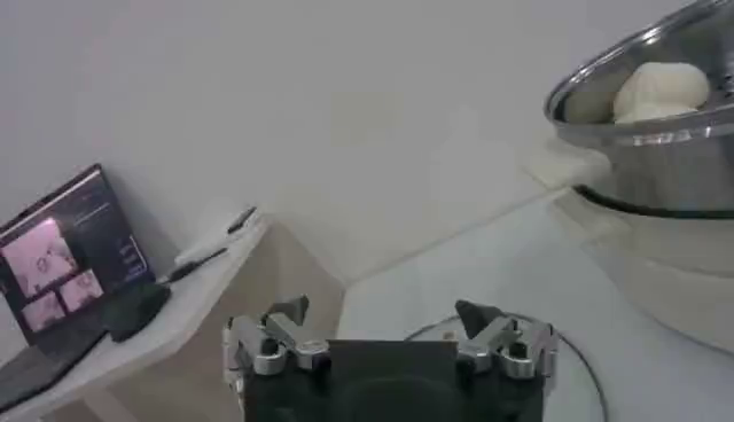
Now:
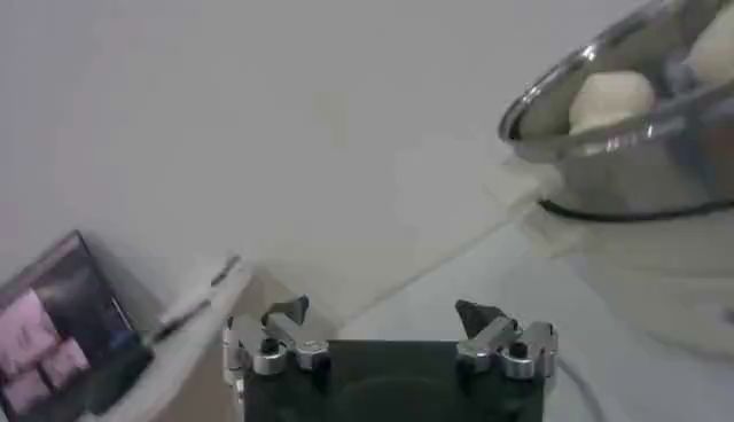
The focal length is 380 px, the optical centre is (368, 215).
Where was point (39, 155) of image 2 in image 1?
[65, 83]
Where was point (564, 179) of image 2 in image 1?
[611, 167]
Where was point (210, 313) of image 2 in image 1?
[227, 259]
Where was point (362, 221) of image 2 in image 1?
[383, 186]
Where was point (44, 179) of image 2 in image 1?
[68, 109]
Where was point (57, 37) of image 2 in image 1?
out of view
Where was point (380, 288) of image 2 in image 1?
[391, 254]
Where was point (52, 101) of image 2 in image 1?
[80, 28]
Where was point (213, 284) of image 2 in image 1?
[230, 232]
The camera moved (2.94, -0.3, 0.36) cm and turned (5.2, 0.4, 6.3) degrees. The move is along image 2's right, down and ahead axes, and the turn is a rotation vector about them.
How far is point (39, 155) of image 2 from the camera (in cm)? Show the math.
In image 1: (65, 83)
Lens distortion: small
Without the rotation = (65, 83) rotated by (-5.2, -0.4, -6.3) degrees = (57, 153)
Disparity in x = 57 - 39 = 18 px
Pixels from centre = 57 - 368 = -311 px
Depth = (focal length × move right - pixels from centre × move ahead) / disparity = (380 × 2.94 - (-311) × 0.36) / 18 = (1117.2 - (-111.96)) / 18 = 1229.16 / 18 = 68.3 cm
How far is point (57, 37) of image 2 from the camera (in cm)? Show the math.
In image 1: out of view, so can't triangulate
Depth by eye ≈ 62.9 cm
